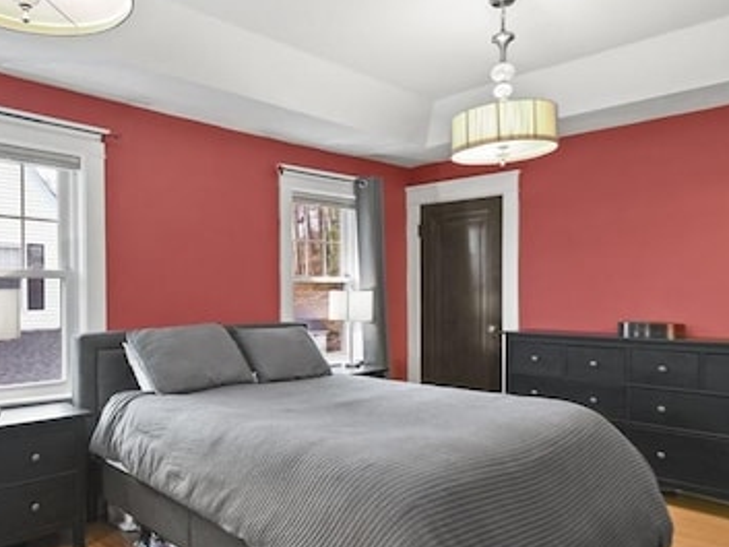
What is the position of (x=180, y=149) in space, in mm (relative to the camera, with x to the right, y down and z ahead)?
(-1182, -783, 3687)

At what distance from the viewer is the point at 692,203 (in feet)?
13.3

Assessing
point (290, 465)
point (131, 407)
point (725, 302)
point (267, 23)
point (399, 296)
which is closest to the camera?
point (290, 465)

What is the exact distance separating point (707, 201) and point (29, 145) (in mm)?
3971

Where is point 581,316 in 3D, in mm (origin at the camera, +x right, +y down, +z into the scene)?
(1506, 321, 4464)

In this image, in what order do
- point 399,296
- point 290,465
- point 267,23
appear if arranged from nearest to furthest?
point 290,465 < point 267,23 < point 399,296

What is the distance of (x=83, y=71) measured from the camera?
9.47 ft

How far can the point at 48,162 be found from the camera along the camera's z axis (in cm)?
302

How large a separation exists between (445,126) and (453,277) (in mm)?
1254

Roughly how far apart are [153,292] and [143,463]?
1335 millimetres

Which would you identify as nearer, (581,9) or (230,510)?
(230,510)

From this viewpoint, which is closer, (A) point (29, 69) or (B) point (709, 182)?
(A) point (29, 69)

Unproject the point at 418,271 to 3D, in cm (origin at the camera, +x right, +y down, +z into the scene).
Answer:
(44, -1, 535)

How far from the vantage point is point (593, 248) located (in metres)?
4.41

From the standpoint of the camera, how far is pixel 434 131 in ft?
15.3

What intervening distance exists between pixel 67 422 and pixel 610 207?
3.69 meters

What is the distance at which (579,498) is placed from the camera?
82.0 inches

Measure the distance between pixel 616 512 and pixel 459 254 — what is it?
304cm

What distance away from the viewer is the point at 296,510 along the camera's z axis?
174 centimetres

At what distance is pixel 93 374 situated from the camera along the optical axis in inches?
115

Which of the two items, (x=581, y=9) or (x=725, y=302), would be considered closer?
(x=581, y=9)

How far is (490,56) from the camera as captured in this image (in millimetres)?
3772

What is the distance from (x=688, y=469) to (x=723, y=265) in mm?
1262
